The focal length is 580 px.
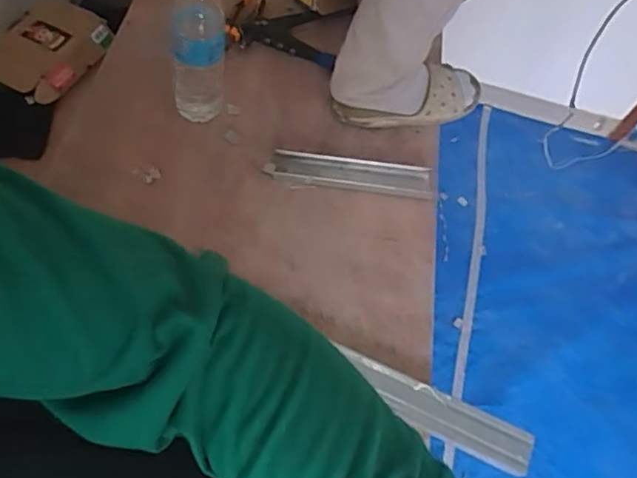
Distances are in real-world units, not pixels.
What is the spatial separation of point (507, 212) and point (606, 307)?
13.93 inches

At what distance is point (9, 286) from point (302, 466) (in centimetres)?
16.2

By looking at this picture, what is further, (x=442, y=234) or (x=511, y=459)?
(x=442, y=234)

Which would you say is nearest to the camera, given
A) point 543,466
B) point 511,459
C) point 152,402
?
point 152,402

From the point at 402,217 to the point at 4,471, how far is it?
0.669 m

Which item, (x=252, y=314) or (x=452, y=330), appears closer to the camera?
(x=252, y=314)

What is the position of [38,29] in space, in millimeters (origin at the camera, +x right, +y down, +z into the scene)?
(-788, -589, 1484)

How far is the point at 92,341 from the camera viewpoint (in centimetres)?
25.1

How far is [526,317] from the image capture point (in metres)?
1.651

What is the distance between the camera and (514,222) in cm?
178.7

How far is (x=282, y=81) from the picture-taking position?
3.220 ft

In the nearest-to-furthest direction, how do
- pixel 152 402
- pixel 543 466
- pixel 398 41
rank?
pixel 152 402 < pixel 398 41 < pixel 543 466

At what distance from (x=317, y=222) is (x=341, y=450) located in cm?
60.3

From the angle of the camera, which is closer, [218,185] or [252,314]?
[252,314]

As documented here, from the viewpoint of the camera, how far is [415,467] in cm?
29.9

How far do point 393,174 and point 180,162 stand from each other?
336 mm

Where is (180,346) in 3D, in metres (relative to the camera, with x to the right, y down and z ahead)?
(-0.070, 0.053, 0.285)

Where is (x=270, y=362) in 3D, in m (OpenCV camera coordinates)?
(-0.026, 0.062, 0.301)

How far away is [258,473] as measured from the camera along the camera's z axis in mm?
298

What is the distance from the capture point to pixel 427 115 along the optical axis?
3.132 ft

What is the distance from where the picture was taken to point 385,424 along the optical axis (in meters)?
0.306

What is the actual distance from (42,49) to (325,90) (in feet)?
3.168

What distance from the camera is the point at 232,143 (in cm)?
89.4
